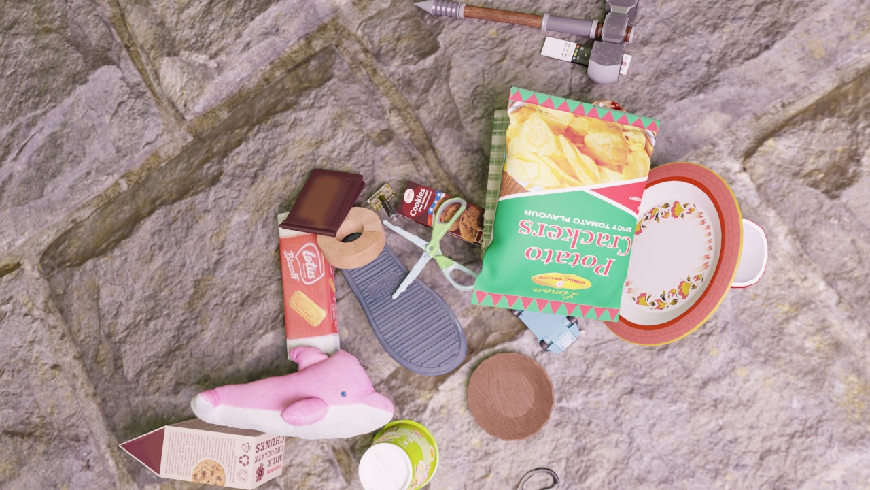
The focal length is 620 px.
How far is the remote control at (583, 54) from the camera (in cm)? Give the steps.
Edge pixels: (543, 44), (630, 65)
Physical size across the view ≈ 12.8 cm
Size in pixels = √((630 − 543)² + (65 − 44)²) = 89 px
Depth = focal length × physical size ÷ size in pixels = 620 × 12.8 ÷ 89 = 89.2 cm
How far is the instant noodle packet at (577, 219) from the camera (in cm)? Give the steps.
Edge pixels: (577, 100), (534, 311)
Physical size across the view ≈ 25.5 cm
Size in pixels = √((577 − 534)² + (311 − 100)²) = 215 px
Depth = focal length × physical size ÷ size in pixels = 620 × 25.5 ÷ 215 = 73.5 cm
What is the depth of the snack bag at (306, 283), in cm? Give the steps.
Edge pixels: (304, 232), (313, 346)
Physical size across the view ≈ 17.0 cm
Size in pixels = √((313 − 304)² + (346 − 232)²) = 114 px
Depth = focal length × physical size ÷ size in pixels = 620 × 17.0 ÷ 114 = 92.5 cm
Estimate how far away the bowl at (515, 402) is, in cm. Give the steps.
Edge pixels: (510, 352), (510, 440)
Physical size across the view ≈ 12.0 cm
Size in pixels = 440 − 352 = 88 px
Depth = focal length × physical size ÷ size in pixels = 620 × 12.0 ÷ 88 = 84.5 cm
